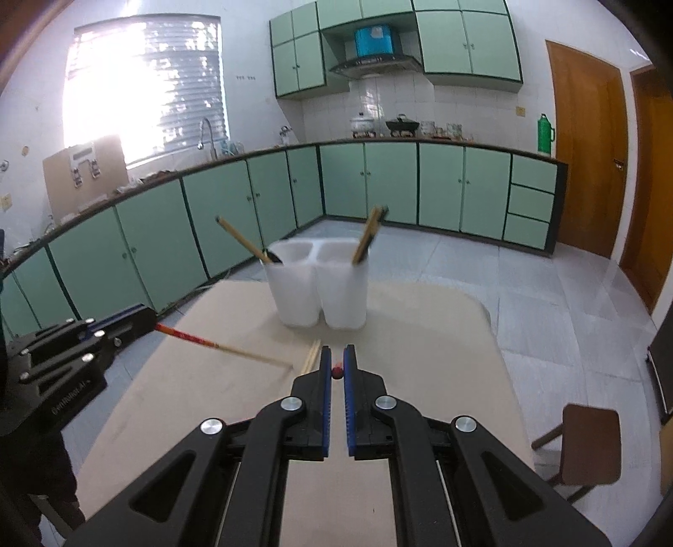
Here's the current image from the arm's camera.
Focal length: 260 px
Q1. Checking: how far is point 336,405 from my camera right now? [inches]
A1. 11.3 inches

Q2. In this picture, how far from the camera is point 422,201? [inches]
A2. 77.0 inches

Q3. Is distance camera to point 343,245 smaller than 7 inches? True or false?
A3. False

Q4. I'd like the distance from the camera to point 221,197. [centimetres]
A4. 146.1 centimetres

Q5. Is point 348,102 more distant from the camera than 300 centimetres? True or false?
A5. False

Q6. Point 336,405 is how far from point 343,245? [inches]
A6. 9.0 inches

